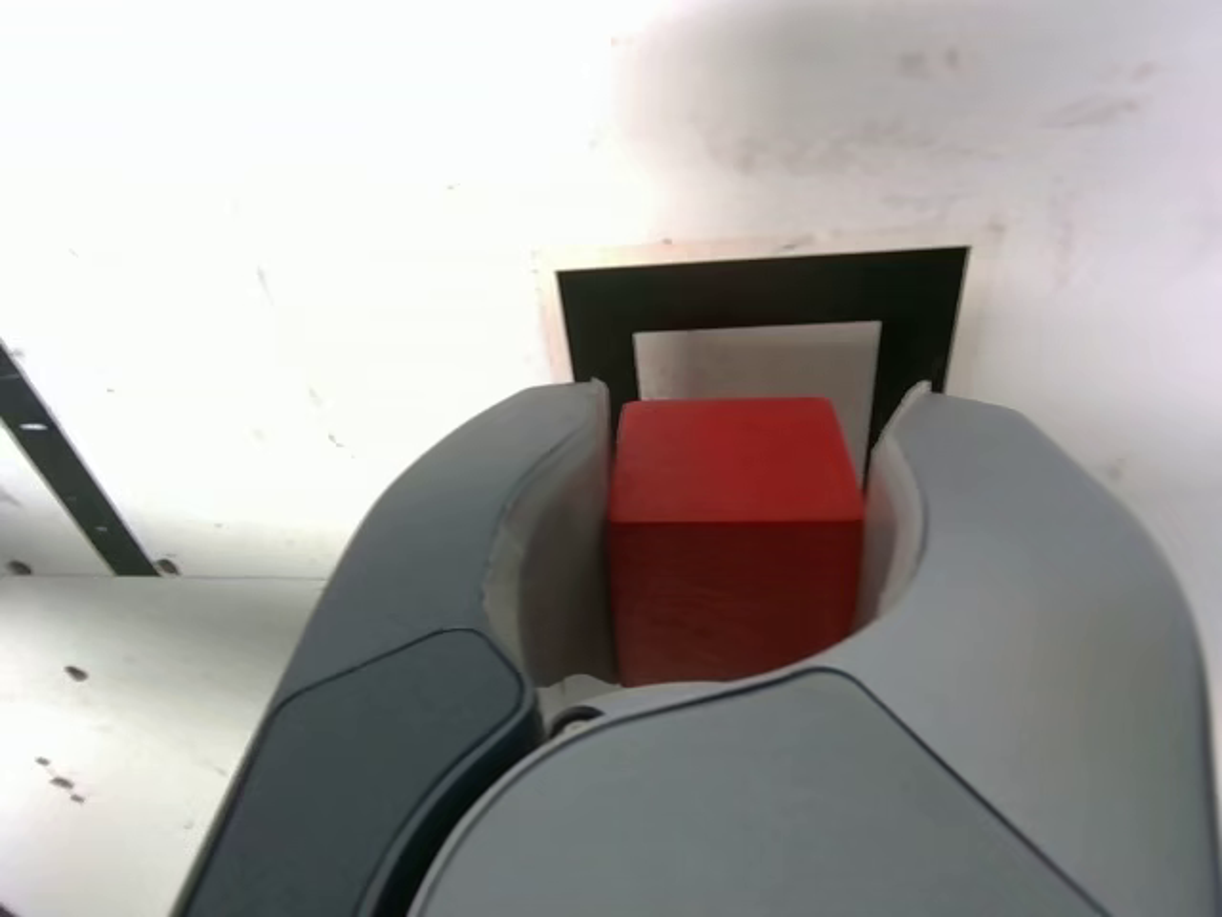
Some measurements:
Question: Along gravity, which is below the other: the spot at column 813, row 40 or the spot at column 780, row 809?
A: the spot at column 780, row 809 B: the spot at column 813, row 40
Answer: B

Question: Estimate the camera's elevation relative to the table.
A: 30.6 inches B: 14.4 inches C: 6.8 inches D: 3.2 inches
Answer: C

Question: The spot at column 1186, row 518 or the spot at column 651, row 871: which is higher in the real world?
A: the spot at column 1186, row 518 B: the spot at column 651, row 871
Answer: B

